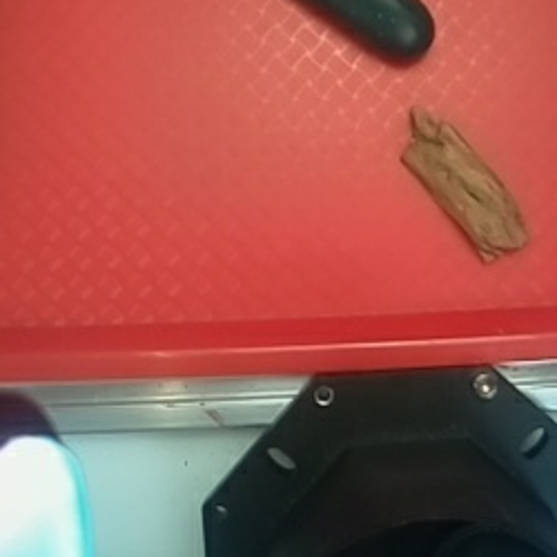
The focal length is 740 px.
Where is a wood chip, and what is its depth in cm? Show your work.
Position in the image: (464, 186)
Endpoints: (411, 121), (517, 250)
Span in pixels = sqrt((517 - 411)^2 + (250 - 121)^2) = 167 px
Actual span: about 6.4 cm
Distance from the camera = focal length * actual span / span in pixels = 740 * 6.4 / 167 = 28.4 cm
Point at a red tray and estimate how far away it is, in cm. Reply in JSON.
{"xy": [14, 284], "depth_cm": 28.3}
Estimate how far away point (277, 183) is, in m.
0.284
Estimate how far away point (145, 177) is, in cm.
28.4
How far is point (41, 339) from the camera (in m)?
0.278
